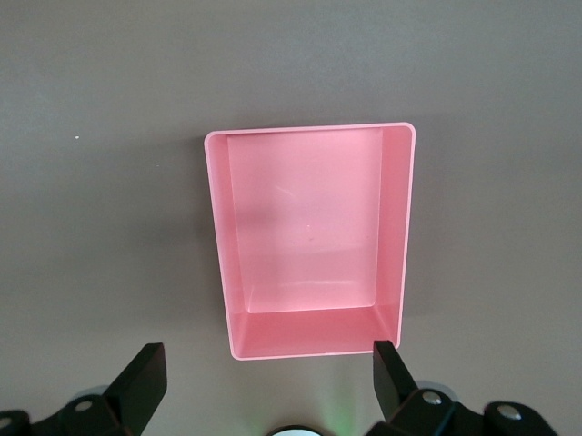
Say whether the pink bin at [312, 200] is left of the gripper. Answer in JSON.
Answer:
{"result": false}
Report the distance the pink bin lies ahead of the fingertips along the gripper's heading. In cm, please. Answer in JSON.
Answer:
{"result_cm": 36.7}
Looking through the wrist camera, do I go up or down to face the pink bin head-on? Answer in JSON.
Answer:
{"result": "up"}
